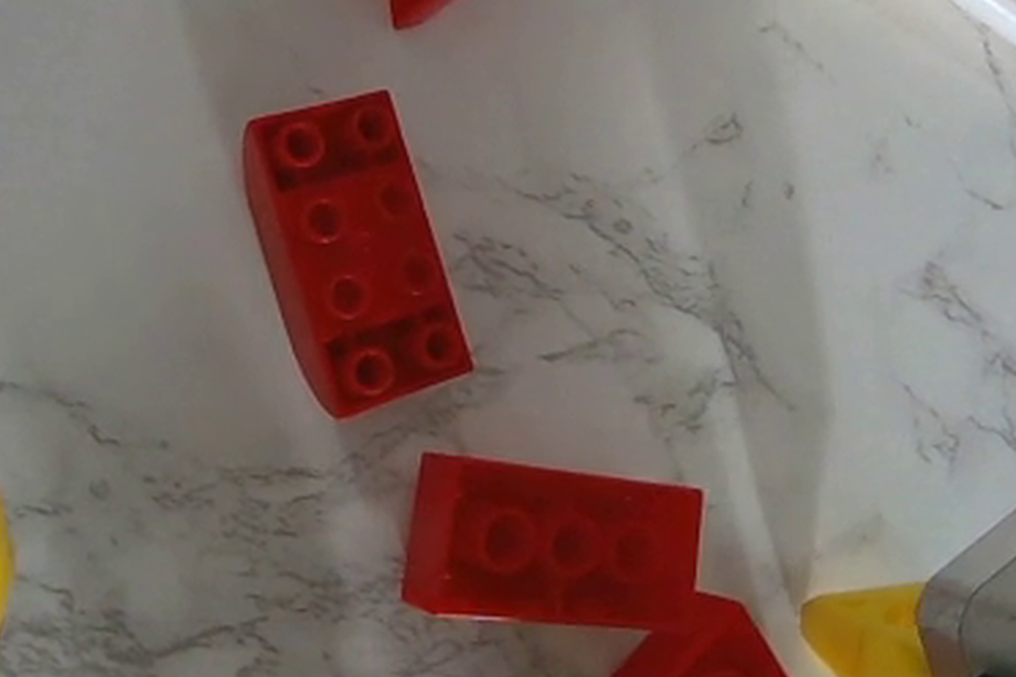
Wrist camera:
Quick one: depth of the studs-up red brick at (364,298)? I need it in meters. It's about 0.217m away.
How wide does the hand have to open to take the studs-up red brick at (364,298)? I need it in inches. Around 1.4in, I'd say.
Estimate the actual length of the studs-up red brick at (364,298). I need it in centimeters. Roughly 6.2cm at its longest.
